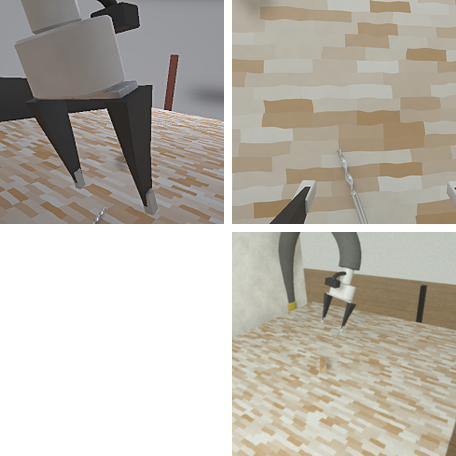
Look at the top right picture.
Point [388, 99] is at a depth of 21 cm.
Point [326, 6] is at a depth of 22 cm.
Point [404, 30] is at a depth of 22 cm.
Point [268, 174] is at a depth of 20 cm.
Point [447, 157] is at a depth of 21 cm.
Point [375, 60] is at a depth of 22 cm.
